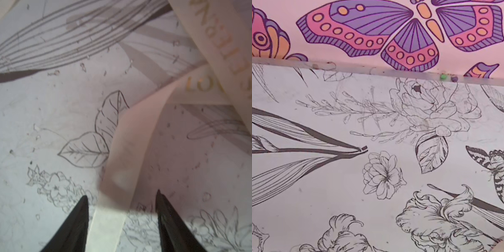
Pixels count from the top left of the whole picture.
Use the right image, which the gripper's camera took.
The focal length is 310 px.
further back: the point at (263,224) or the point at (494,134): point at (494,134)
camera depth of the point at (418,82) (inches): 19
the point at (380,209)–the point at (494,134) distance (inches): 8
